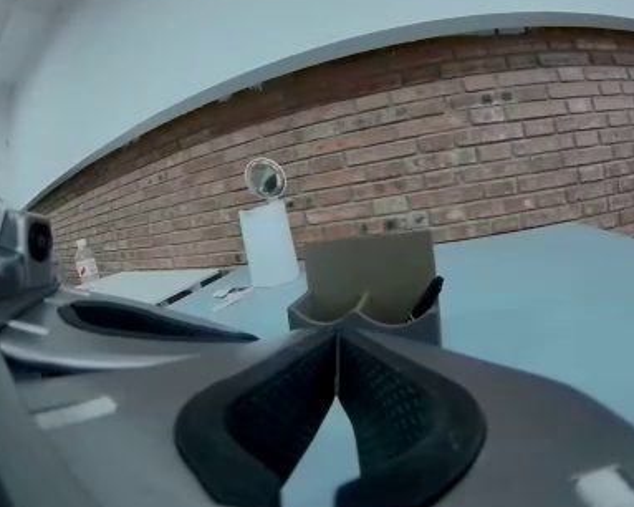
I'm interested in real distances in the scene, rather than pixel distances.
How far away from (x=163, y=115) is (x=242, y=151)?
374mm

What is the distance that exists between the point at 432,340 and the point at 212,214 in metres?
0.942

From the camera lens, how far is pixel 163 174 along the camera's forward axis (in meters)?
1.002

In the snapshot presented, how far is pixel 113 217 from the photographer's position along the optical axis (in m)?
1.206

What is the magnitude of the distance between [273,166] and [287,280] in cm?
31.5

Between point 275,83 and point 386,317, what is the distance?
33.23 inches

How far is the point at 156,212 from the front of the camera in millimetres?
1068

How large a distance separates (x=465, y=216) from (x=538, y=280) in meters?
0.371

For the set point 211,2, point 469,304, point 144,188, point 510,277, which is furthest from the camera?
point 144,188

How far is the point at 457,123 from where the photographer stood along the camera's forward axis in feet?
2.020

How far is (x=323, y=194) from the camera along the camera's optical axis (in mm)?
804

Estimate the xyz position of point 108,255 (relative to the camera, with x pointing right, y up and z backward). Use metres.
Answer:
(-1.262, -0.059, -1.301)

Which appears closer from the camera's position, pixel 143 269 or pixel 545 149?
pixel 545 149

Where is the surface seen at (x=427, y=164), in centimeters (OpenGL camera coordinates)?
(33.6, 26.2, -67.9)

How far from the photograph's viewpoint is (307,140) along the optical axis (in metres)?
0.771

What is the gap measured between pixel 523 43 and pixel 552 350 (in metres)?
0.890

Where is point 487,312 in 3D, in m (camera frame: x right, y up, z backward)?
(0.254, -0.097, -0.333)

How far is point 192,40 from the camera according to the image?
660mm

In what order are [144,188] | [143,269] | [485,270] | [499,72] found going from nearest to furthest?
[485,270], [499,72], [144,188], [143,269]

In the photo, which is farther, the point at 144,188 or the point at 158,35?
the point at 144,188

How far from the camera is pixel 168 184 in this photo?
1005 millimetres

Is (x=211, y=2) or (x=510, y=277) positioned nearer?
(x=510, y=277)

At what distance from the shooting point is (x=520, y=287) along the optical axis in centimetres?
36.2
